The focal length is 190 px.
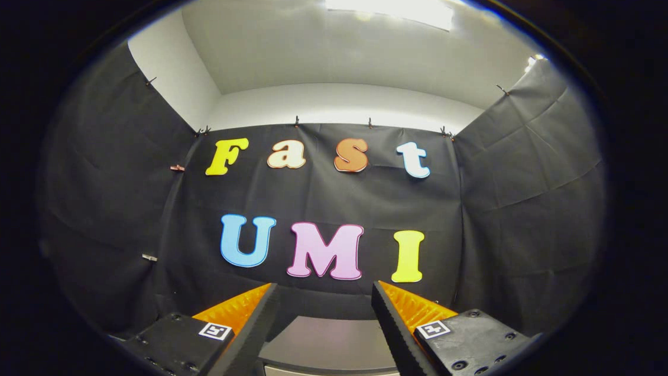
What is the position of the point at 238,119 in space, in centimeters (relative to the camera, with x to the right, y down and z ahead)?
(-109.0, -93.4, 192.8)

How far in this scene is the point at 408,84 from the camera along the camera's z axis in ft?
6.676

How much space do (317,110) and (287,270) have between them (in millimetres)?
1797

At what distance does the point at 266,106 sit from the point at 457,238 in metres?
2.319

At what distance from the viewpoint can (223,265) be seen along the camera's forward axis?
0.806 m

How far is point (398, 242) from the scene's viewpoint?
34.39 inches

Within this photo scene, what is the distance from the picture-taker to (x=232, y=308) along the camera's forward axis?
0.085 meters

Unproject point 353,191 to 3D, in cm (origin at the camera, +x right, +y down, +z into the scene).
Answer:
(10.4, 2.2, 101.6)

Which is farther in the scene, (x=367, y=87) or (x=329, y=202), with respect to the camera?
(x=367, y=87)

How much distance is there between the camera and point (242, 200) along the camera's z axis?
39.01 inches

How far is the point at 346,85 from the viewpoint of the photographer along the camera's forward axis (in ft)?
7.114

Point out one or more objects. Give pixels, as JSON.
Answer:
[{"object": "ceiling light", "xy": [388, 3]}, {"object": "washer", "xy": [328, 360]}]

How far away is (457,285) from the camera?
0.729 m

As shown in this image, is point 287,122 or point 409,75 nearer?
point 287,122

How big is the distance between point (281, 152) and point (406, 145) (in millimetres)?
779

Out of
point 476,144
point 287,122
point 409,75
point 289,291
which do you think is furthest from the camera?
point 409,75

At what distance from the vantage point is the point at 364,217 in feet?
3.097

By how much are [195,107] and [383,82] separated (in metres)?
2.354
